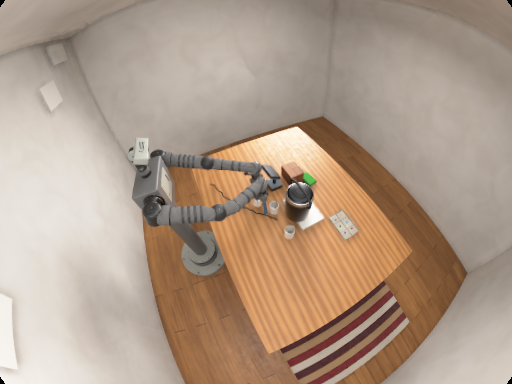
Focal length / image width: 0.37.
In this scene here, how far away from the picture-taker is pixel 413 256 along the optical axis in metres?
1.718

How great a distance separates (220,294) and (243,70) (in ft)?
9.358

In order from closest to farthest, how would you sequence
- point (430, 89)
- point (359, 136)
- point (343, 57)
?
point (430, 89)
point (343, 57)
point (359, 136)

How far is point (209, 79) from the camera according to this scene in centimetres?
223.5

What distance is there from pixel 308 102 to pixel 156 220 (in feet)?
10.938

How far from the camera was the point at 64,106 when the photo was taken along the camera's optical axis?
3.253 feet

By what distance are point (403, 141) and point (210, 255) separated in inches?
116.58

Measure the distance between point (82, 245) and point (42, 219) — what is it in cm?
40.8

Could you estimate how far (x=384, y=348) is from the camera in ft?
3.793

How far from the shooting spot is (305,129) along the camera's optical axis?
3349 mm

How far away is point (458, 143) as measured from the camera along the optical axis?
1269 millimetres

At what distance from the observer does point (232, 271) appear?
3.888 ft

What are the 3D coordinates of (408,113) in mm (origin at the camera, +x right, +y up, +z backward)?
(2057, 1059, -1832)

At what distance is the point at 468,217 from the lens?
1.324m

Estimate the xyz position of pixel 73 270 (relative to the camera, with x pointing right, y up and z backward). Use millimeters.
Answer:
(-1194, -514, -757)

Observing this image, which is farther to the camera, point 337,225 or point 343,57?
point 343,57

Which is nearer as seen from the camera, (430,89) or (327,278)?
(327,278)

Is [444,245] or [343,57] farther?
[343,57]

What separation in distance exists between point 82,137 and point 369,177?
371.5cm

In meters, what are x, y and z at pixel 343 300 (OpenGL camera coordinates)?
(0.560, -0.695, -0.993)

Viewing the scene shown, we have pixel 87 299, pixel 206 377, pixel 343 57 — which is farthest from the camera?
pixel 343 57

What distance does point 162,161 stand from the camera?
112.9 cm

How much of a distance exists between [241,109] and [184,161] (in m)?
1.942
